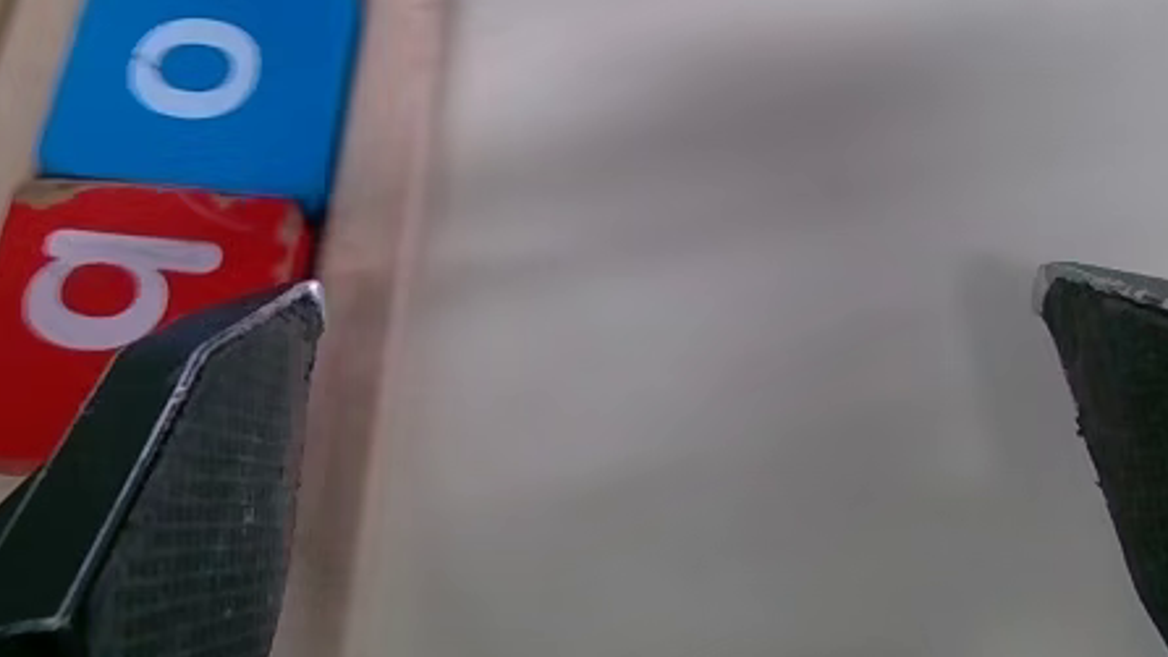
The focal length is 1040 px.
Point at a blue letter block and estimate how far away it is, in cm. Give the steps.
Location: (205, 71)
Opposite edges: (73, 53), (347, 96)
Size in pixels = sqrt((347 - 73)^2 + (96 - 53)^2) = 277 px
True size: about 3.2 cm
Distance = focal length * true size / size in pixels = 1040 * 3.2 / 277 = 12.0 cm
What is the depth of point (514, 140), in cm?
12.6
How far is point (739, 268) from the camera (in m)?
0.122
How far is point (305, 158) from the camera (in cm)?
11.4
